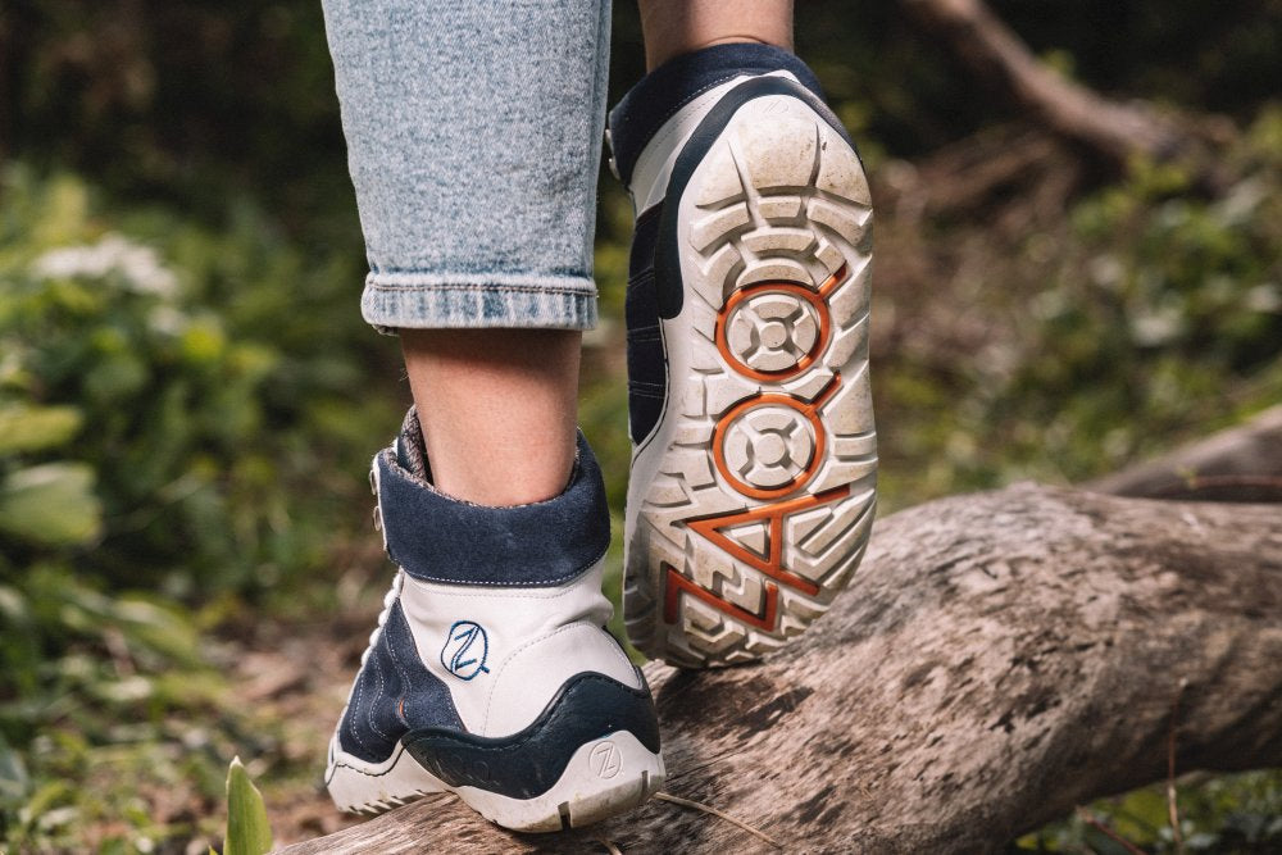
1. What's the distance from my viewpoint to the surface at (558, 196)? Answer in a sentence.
The distance from the camera to the surface at (558, 196) is 72.3 cm.
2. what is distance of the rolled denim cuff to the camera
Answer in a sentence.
In this image, the depth of the rolled denim cuff is roughly 71.4 cm.
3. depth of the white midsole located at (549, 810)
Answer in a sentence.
The camera depth at the white midsole located at (549, 810) is 75.7 cm.
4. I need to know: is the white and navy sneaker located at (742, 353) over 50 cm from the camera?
yes
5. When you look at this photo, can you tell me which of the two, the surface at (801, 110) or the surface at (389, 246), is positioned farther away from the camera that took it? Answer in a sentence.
In this photo, of the surface at (801, 110) and the surface at (389, 246), the more distant one is the surface at (801, 110).
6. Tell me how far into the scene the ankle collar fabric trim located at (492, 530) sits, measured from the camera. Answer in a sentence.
The ankle collar fabric trim located at (492, 530) has a depth from the camera of 76.3 cm.
